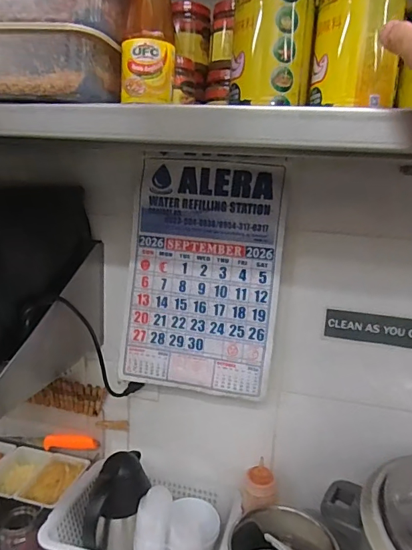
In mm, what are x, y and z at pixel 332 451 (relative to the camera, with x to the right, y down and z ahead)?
(241, 336, 807)

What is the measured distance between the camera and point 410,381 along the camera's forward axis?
0.868 metres

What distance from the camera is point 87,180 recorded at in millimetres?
806

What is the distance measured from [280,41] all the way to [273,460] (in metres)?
0.713

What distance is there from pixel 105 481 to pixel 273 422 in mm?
322

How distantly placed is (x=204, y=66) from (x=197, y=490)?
0.772m

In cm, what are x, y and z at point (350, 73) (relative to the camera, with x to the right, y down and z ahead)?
(17.1, -23.7, 50.0)

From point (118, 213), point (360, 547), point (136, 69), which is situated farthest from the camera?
point (118, 213)

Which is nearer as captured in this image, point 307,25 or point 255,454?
point 307,25

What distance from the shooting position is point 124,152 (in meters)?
0.772

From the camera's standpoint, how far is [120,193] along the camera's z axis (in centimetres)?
80.2

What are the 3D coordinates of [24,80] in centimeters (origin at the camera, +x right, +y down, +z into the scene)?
(-19.5, -20.9, 45.5)

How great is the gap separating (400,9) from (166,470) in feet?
2.820

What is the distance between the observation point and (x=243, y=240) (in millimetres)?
733

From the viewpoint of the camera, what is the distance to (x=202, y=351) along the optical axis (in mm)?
761

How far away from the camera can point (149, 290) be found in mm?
784

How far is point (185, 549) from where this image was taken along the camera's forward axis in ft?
2.265

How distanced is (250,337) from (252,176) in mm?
278

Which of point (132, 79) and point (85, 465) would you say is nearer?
point (132, 79)

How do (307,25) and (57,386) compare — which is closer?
(307,25)

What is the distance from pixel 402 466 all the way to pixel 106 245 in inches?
24.89

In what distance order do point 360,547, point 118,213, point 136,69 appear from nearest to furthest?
point 136,69 < point 360,547 < point 118,213

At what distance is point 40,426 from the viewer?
91.8 centimetres
